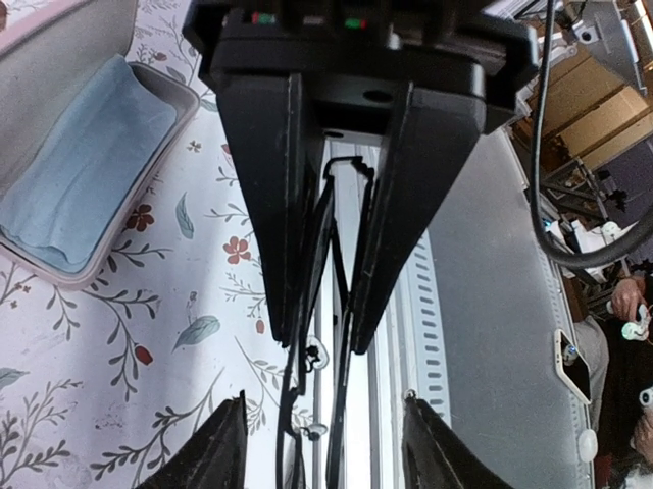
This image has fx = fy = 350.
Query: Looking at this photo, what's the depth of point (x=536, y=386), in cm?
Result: 35.4
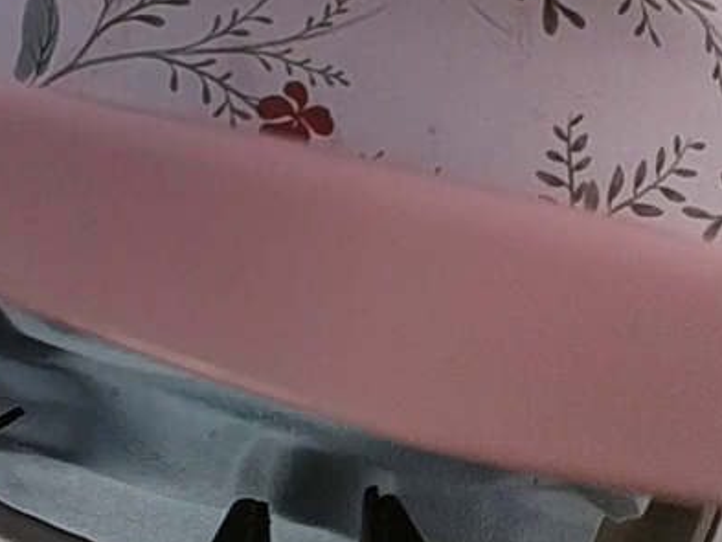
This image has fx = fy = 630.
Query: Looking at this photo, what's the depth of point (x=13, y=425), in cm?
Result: 12.4
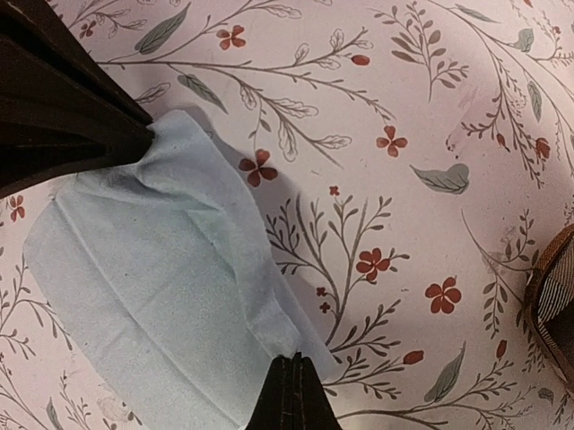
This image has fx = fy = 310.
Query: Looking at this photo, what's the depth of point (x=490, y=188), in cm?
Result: 11.6
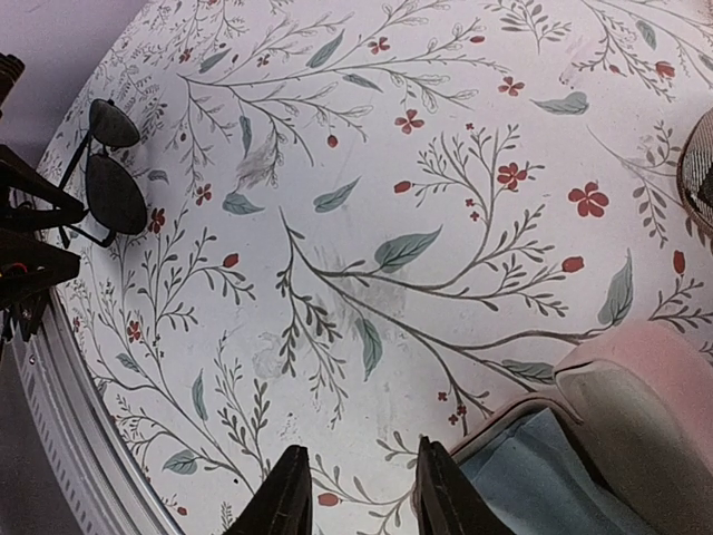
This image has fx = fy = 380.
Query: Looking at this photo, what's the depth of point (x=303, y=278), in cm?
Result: 18.1
